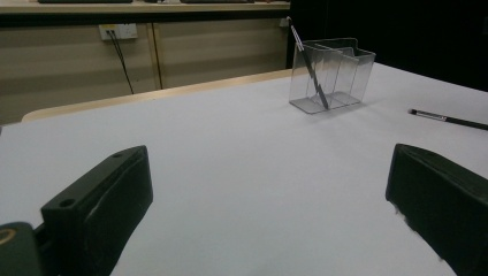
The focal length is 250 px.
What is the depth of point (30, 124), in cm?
34.3
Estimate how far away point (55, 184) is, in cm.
24.6
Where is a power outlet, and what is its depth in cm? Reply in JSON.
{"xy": [124, 31], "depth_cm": 127.5}
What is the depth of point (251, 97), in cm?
45.1
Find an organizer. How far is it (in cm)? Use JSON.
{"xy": [341, 62], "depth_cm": 36.9}
